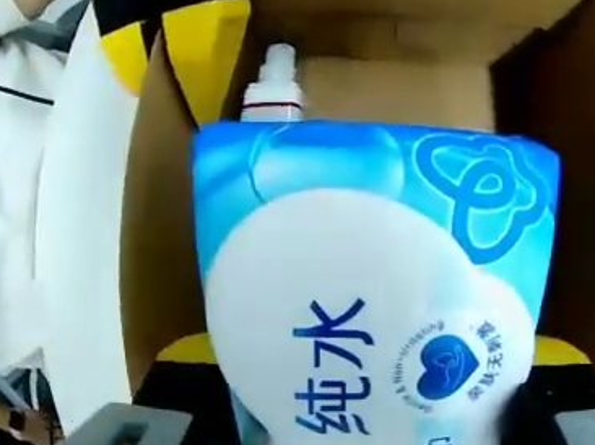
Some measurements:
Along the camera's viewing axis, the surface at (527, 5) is 8.8 centimetres out.
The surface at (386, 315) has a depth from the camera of 6.4 centimetres.
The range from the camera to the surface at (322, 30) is 13.2 centimetres.
